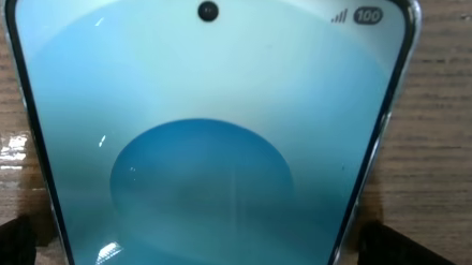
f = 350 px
Quick one: in the hand's frame, is the phone at (209,83) up or down from the tool line, and how far in millimetres? Roughly is fine. Answer: up 49
The gripper needs to line up with the phone at (209,83); what side-to-side move does that take in millimetres? Roughly is fine. Answer: right 2
